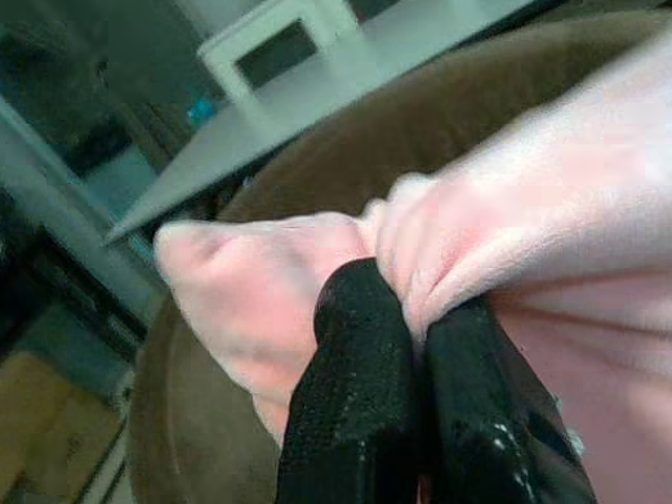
Q1. From the camera, how far is the point at [497, 219]? Answer in centimeters. Round it. Spell it out.
A1. Eight centimetres

Q2. Which of the point at [653, 331] and the point at [159, 494] is at the front, depth-wise?
A2. The point at [653, 331]

Q3. Which of the point at [593, 343] and the point at [479, 343] is at the greater distance from the camera?
A3. The point at [593, 343]

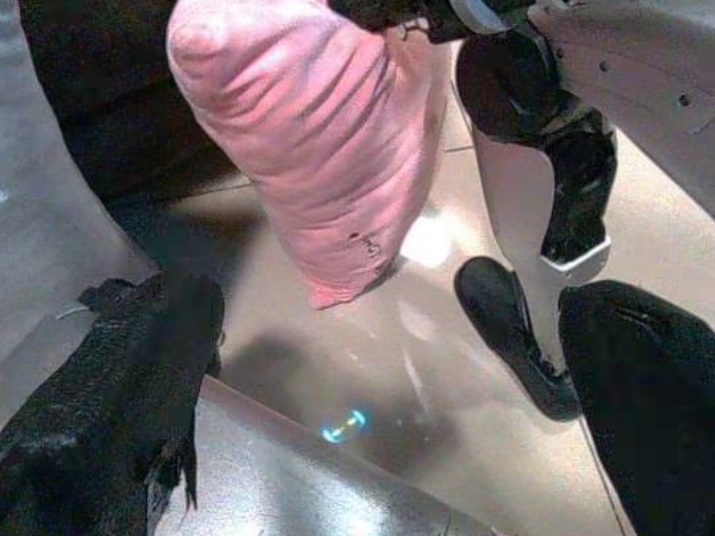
Q4. From the camera, how far is the point at [425, 465]? Answer in centimeters. Round it. Spell it out.
A4. Fifty-nine centimetres

Q5. Which of the point at [621, 63] and the point at [683, 520] is at the front, depth-wise?
A5. The point at [683, 520]

Q6. Which of the point at [8, 177] and the point at [429, 273] is at the greater distance from the camera?
A6. The point at [429, 273]

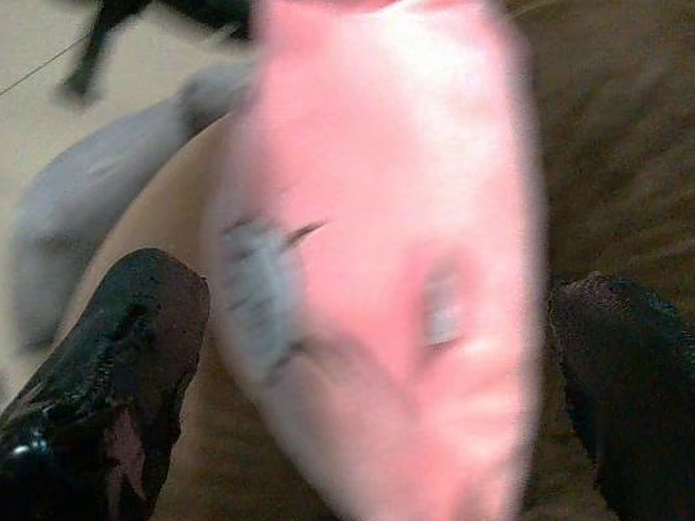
Q7. From the camera, how far is the point at [310, 285]? Answer in centimeters. Round it. Spell it out.
A7. Eighteen centimetres

Q8. Which of the point at [41, 218] and the point at [623, 449] is at the front, depth-wise?
A8. The point at [623, 449]

Q9. Which of the point at [658, 377] and the point at [373, 27] is at the greater distance from the camera?
A9. The point at [373, 27]

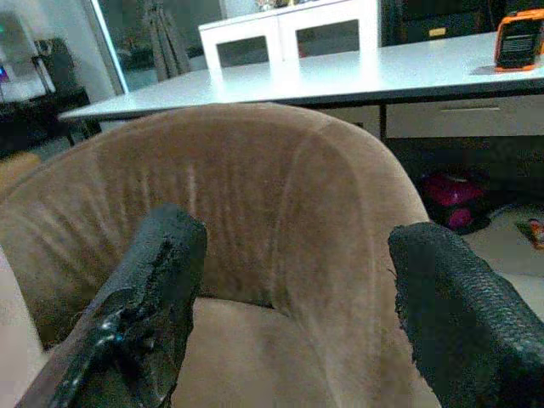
Q10. From the camera, how far is the point at [388, 163]? Answer in centimeters. Round it. Spell it out.
A10. Forty-eight centimetres

Q11. Which of the point at [375, 331] and the point at [351, 27] is at the front, depth-wise?
A11. The point at [375, 331]

Q12. Which of the point at [130, 367] and the point at [267, 210] is at the greater distance from the camera?
A12. The point at [267, 210]

